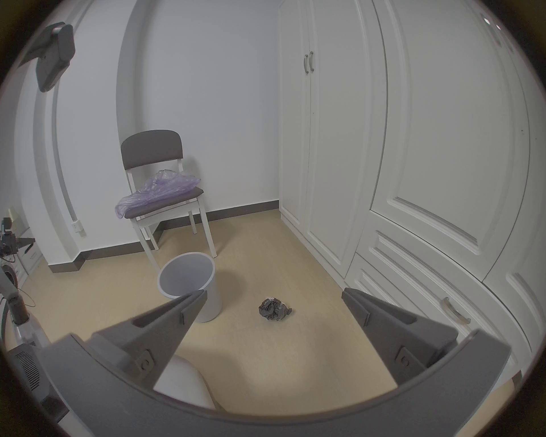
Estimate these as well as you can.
[request] In this picture, how far from the camera is the spot at x=193, y=113?
[reply] 86.6 centimeters or so.
[request] Of the spot at x=205, y=121 and the spot at x=298, y=309, which lies nearer to the camera?
[reply] It's the spot at x=298, y=309.
[request] Distance of the spot at x=343, y=181 from camera < 20 centimeters? Answer yes or no.
[reply] No.
[request] which one closer to camera, the spot at x=276, y=220 or the spot at x=210, y=329?
[reply] I'd say the spot at x=210, y=329.
[request] How far do you reckon the spot at x=210, y=329 is from the spot at x=193, y=113?
[reply] The distance is about 133.8 centimeters.
[request] Range to the spot at x=254, y=243?
[reply] Somewhere near 101.5 centimeters.
[request] how far is it the spot at x=298, y=309 to the spot at x=343, y=181
[reply] I'd say 57.5 centimeters.
